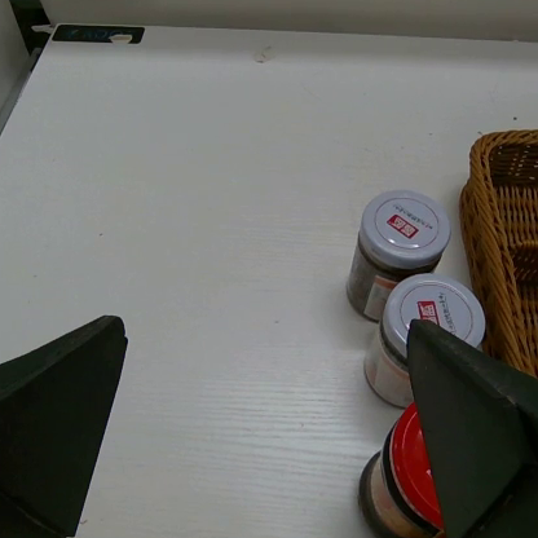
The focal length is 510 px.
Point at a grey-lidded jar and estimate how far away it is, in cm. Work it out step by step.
Location: (404, 225)
Edges: (357, 248), (436, 265)
Size in pixels = sqrt((436 - 357)**2 + (265 - 248)**2) = 81 px
True size ~ 5.4 cm
Depth = focal length * true size / size in pixels = 510 * 5.4 / 81 = 34.0 cm
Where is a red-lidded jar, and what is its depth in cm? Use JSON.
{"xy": [398, 499], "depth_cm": 23.6}
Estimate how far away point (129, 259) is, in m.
0.448
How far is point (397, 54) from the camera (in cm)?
60.6
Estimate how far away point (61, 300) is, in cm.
42.6
